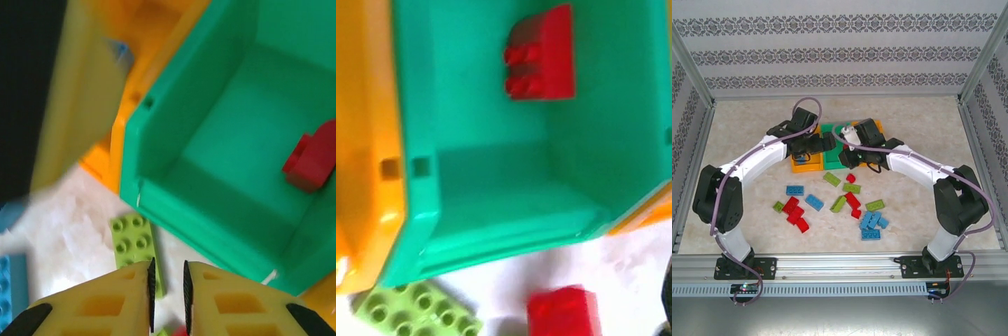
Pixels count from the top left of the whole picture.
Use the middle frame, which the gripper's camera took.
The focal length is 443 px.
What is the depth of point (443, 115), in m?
0.23
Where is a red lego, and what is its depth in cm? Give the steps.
Location: (540, 54)
Opposite edges: (537, 14), (541, 98)
Apparent size = √((541 − 537)² + (98 − 14)²) = 84 px
Physical size ≈ 4.3 cm
Distance = focal length × physical size / apparent size = 443 × 4.3 / 84 = 22.7 cm
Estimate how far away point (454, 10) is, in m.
0.23
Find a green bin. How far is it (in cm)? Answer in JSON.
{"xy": [462, 115], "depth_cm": 23.2}
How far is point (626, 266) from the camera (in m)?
0.28
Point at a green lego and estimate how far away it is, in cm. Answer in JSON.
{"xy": [417, 317], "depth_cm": 21.5}
